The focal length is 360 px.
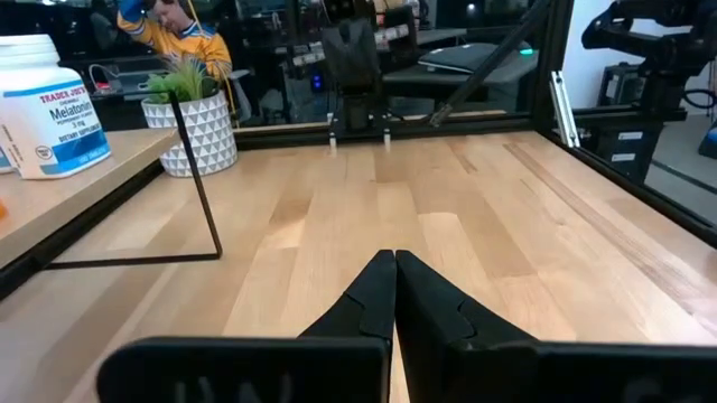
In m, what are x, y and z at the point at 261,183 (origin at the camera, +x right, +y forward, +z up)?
(-0.161, 0.584, 0.036)

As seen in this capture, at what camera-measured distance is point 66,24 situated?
234.6cm

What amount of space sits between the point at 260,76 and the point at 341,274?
2.668 metres

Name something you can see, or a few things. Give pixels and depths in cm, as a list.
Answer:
- white bottle (50, 106): 22.2 cm

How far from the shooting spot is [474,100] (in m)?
0.841

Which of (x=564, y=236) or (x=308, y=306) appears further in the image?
(x=564, y=236)

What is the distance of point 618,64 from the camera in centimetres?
260.7

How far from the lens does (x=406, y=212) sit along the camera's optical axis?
46.5 centimetres

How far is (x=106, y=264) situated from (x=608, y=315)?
19.63 inches

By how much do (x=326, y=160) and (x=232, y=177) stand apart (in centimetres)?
16.4

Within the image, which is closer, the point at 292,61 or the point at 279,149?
the point at 292,61

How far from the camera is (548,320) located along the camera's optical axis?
0.954 ft

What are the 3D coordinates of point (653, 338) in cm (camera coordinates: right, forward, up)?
(21.9, 26.9, -10.0)

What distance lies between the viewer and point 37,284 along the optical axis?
1.242 feet

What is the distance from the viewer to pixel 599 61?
2668mm

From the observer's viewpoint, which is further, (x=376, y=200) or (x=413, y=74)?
(x=413, y=74)

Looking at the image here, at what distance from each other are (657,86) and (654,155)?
0.471 ft

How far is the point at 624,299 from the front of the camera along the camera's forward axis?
30.5cm
